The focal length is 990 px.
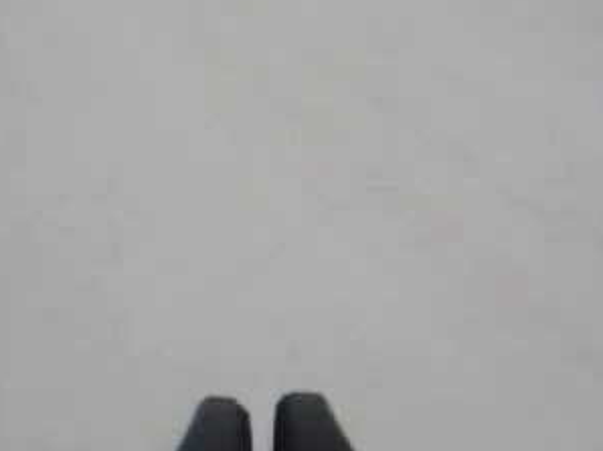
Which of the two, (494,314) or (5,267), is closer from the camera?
(494,314)

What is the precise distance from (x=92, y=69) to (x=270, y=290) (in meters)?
0.15

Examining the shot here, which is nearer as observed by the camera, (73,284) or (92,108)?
(73,284)

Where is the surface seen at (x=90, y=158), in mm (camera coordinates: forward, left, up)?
(423, 90, 29)

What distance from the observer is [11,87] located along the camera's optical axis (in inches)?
17.82

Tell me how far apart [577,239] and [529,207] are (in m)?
0.02

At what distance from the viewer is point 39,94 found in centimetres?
44.8

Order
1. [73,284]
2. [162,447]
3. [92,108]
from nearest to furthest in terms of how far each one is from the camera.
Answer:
[162,447], [73,284], [92,108]

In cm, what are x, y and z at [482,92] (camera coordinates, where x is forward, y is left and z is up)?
(40.1, -7.2, 5.4)

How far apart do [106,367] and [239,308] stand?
0.05m

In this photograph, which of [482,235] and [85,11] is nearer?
[482,235]

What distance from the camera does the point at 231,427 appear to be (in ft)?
0.35

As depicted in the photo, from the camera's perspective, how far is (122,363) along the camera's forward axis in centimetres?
37.0

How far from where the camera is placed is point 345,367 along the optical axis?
354 mm

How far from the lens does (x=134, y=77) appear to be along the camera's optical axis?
442 millimetres

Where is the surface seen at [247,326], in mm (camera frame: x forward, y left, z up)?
(369, 20, -37)

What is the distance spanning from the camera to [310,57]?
1.406 feet

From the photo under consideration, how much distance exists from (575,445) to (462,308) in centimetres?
6.0

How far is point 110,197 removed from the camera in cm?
41.1

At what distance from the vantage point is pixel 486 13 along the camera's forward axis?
0.42m

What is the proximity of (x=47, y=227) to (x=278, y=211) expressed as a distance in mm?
97

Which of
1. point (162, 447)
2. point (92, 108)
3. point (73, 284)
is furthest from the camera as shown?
point (92, 108)

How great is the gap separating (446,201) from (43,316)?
0.532ft
